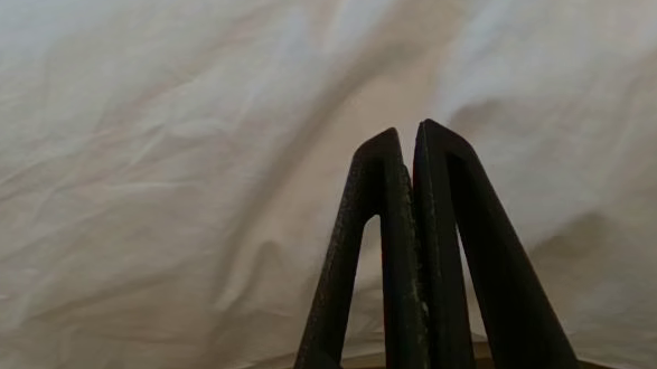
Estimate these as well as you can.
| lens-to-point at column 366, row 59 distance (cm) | 37.3 |
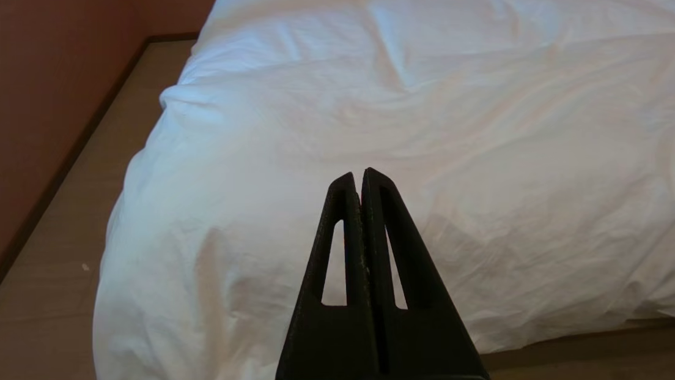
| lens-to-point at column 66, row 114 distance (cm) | 151.4 |
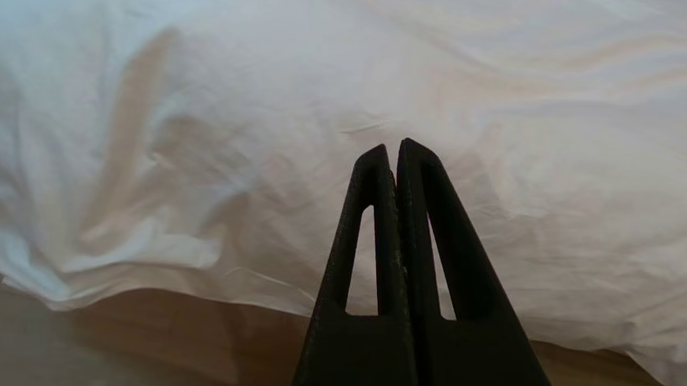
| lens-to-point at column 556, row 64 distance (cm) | 48.1 |
